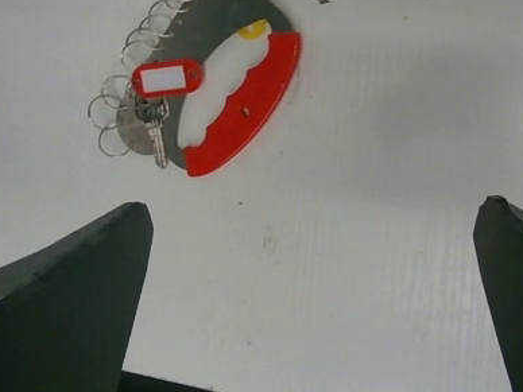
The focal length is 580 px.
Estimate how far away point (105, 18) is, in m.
0.391
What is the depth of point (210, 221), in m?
0.388
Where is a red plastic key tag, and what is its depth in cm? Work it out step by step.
Pixel: (166, 77)
Edge pixels: (132, 82), (203, 74)
Size in pixels = sqrt((203 - 132)^2 + (82 - 74)^2) = 71 px
True size: about 4.8 cm
Distance from the camera = focal length * true size / size in pixels = 580 * 4.8 / 71 = 39.2 cm
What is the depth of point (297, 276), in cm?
37.6
